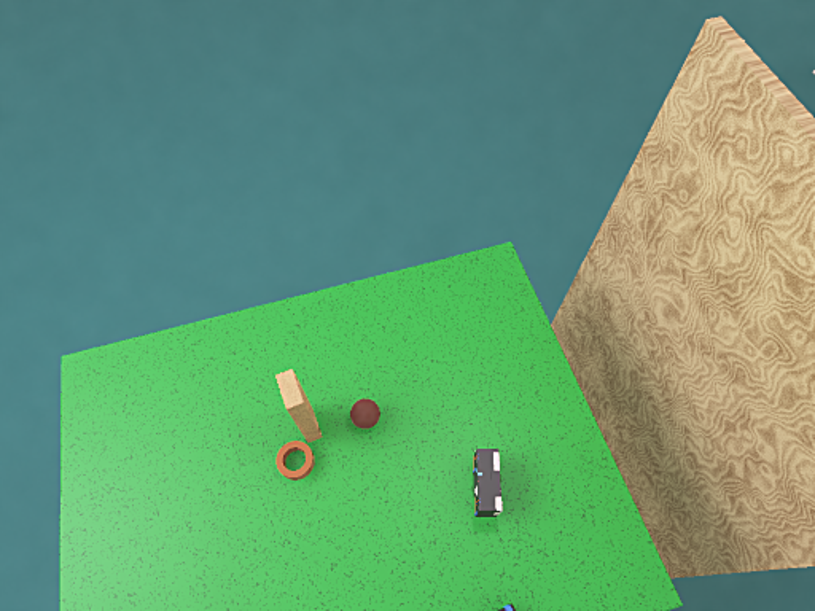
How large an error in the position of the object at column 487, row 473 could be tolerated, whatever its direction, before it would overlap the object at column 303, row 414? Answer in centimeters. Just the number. 22
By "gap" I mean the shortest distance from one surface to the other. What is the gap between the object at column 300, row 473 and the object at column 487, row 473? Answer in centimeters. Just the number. 22
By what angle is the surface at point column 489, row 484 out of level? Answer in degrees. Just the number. 0
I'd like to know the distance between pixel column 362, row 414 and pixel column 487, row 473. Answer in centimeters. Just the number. 19
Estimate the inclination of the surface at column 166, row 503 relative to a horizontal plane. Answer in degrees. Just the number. 0
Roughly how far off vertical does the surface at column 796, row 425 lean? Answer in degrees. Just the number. 0
